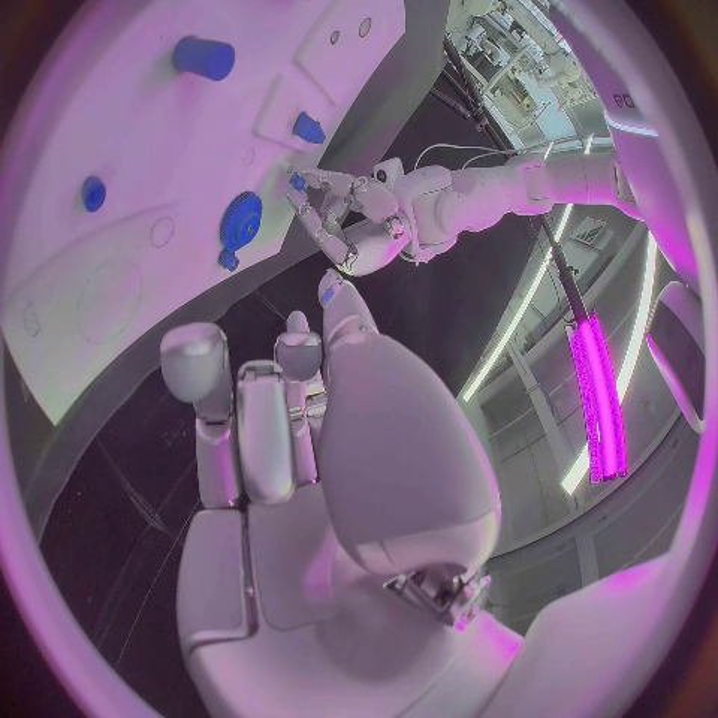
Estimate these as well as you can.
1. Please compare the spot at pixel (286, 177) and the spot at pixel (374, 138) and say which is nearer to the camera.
the spot at pixel (286, 177)
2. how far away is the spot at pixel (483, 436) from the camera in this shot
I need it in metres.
2.288 m
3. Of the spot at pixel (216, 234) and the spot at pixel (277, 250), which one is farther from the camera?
the spot at pixel (277, 250)
